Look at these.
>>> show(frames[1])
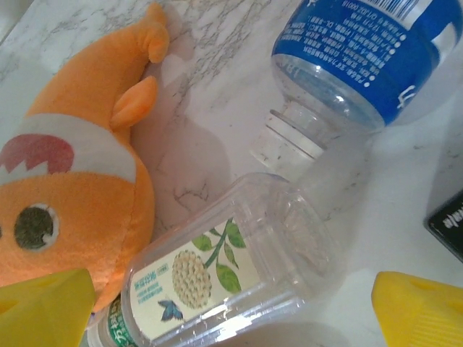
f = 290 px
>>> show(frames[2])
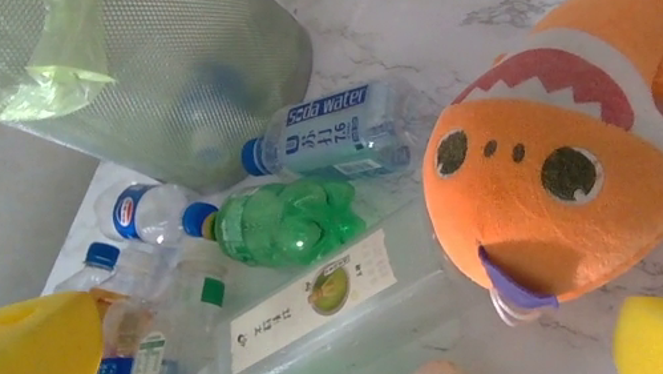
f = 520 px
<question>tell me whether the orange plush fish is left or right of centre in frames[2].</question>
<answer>right</answer>
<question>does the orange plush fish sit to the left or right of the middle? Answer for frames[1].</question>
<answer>left</answer>
